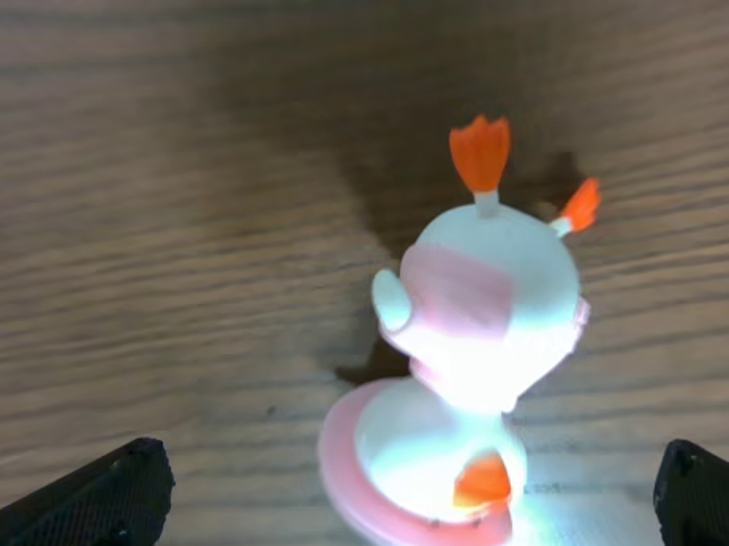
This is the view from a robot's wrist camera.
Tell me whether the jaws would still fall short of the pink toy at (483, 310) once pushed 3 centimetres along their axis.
yes
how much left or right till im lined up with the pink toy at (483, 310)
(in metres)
right by 0.021
